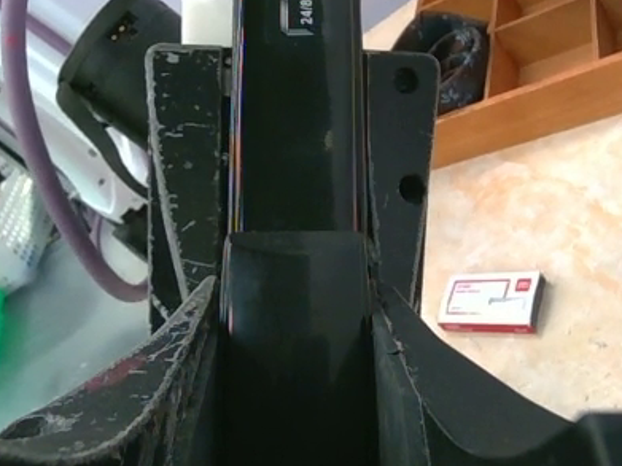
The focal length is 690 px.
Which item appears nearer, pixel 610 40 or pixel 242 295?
pixel 242 295

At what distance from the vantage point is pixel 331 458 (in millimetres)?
115

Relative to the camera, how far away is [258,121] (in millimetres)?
131

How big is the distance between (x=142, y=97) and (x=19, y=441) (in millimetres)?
225

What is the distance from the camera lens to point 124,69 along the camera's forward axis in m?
0.270

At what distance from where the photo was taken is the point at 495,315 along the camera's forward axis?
17.49 inches

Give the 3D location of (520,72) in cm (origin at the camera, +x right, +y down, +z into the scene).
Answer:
(17.9, -13.7, 57.7)

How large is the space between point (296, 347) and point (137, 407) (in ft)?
0.132

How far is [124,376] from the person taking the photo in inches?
3.65

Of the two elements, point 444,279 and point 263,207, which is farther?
point 444,279

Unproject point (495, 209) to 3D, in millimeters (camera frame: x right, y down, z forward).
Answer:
(139, -18, 515)

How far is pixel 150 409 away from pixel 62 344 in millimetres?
789

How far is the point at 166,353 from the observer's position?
3.94 inches

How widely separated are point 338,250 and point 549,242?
37.8 centimetres

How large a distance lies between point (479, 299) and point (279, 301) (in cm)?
36.2

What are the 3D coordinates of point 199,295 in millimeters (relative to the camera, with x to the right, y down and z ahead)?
(-21, 11, 130)

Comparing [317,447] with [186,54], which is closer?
[317,447]

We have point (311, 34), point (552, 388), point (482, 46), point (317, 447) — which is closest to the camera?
point (317, 447)

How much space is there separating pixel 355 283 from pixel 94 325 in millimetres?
724

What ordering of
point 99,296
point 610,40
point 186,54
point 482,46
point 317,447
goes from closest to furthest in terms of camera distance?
point 317,447
point 186,54
point 610,40
point 482,46
point 99,296

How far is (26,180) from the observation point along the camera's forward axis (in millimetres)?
1011

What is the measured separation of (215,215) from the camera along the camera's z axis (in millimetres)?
179

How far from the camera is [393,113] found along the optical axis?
0.194 m
